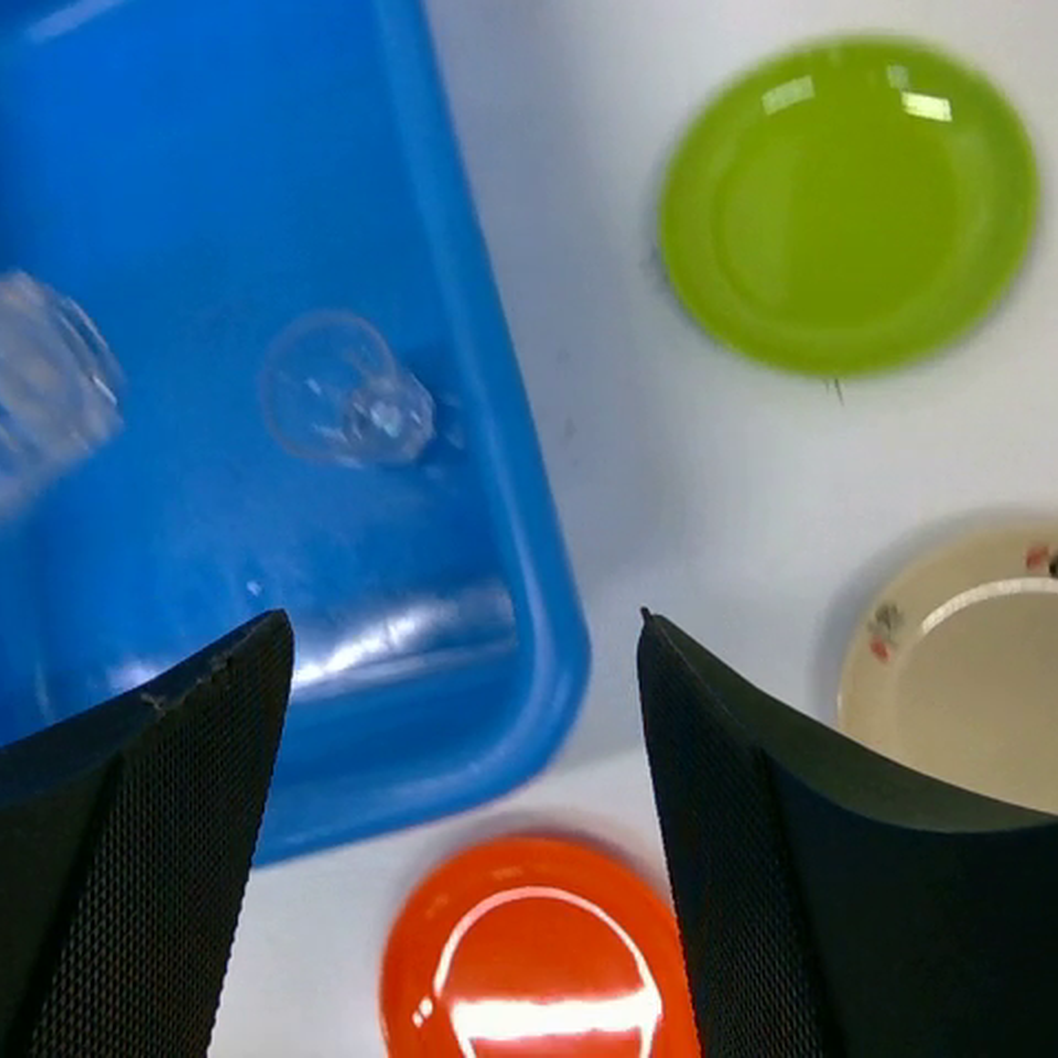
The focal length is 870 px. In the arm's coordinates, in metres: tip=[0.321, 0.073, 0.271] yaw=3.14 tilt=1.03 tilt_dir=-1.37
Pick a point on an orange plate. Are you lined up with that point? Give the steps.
Orange plate: pixel (532, 959)
Going straight down, the gripper lands at: (601, 632)
Offset right in the picture ~ -0.063 m
Offset up in the picture ~ -0.147 m
Picture right, in the arm's axes = (cos(yaw), sin(yaw)) = (cos(3.14), sin(3.14)) = (-1.000, 0.002)
Picture up, in the arm's axes = (-sin(yaw), cos(yaw)) = (-0.002, -1.000)
Move = offset right * picture right + offset up * picture up = -0.063 * (-1.000, 0.002) + (-0.147) * (-0.002, -1.000) = (0.063, 0.147) m
Goal = tip + move = (0.321, 0.073) + (0.063, 0.147) = (0.384, 0.220) m
Distance to move = sqrt(0.063**2 + 0.147**2) = 0.160 m
Lined up (within 0.02 m)? 0.160 >= 0.02, so no
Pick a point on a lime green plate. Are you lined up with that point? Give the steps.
Lime green plate: pixel (851, 199)
Going straight down, the gripper lands at: (601, 632)
Offset right in the picture ~ 0.086 m
Offset up in the picture ~ 0.186 m
Picture right, in the arm's axes = (cos(yaw), sin(yaw)) = (cos(3.14), sin(3.14)) = (-1.000, 0.002)
Picture up, in the arm's axes = (-sin(yaw), cos(yaw)) = (-0.002, -1.000)
Move = offset right * picture right + offset up * picture up = 0.086 * (-1.000, 0.002) + 0.186 * (-0.002, -1.000) = (-0.086, -0.186) m
Goal = tip + move = (0.321, 0.073) + (-0.086, -0.186) = (0.235, -0.113) m
Distance to move = sqrt((-0.086)**2 + (-0.186)**2) = 0.205 m
Lined up (within 0.02 m)? 0.205 >= 0.02, so no
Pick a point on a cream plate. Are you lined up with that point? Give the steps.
Cream plate: pixel (1028, 673)
Going straight down, the gripper lands at: (601, 632)
Offset right in the picture ~ 0.142 m
Offset up in the picture ~ -0.017 m
Picture right, in the arm's axes = (cos(yaw), sin(yaw)) = (cos(3.14), sin(3.14)) = (-1.000, 0.002)
Picture up, in the arm's axes = (-sin(yaw), cos(yaw)) = (-0.002, -1.000)
Move = offset right * picture right + offset up * picture up = 0.142 * (-1.000, 0.002) + (-0.017) * (-0.002, -1.000) = (-0.142, 0.017) m
Goal = tip + move = (0.321, 0.073) + (-0.142, 0.017) = (0.179, 0.090) m
Distance to move = sqrt((-0.142)**2 + 0.017**2) = 0.143 m
Lined up (within 0.02 m)? 0.143 >= 0.02, so no
